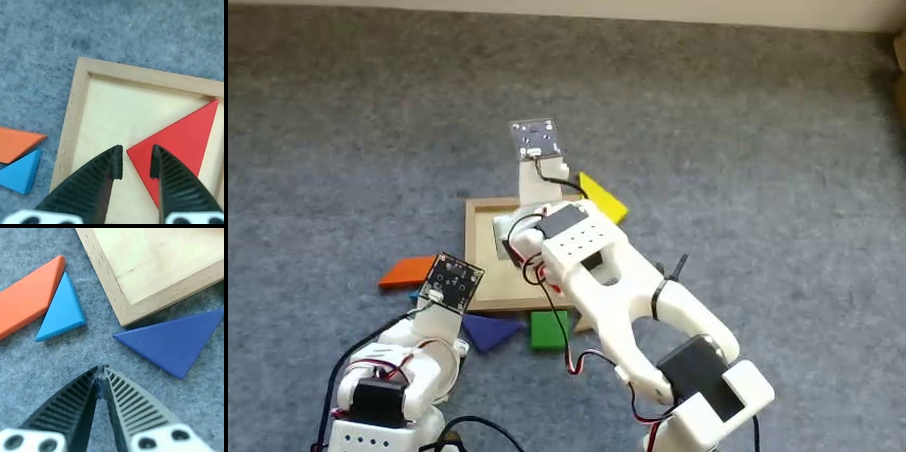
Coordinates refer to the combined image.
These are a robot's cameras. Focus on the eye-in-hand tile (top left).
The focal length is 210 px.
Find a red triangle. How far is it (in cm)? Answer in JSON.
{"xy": [182, 140], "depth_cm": 13.7}
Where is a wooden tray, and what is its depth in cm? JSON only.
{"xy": [168, 80], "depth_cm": 13.9}
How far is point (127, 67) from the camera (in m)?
0.145
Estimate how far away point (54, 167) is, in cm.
16.1
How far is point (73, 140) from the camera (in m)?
0.154
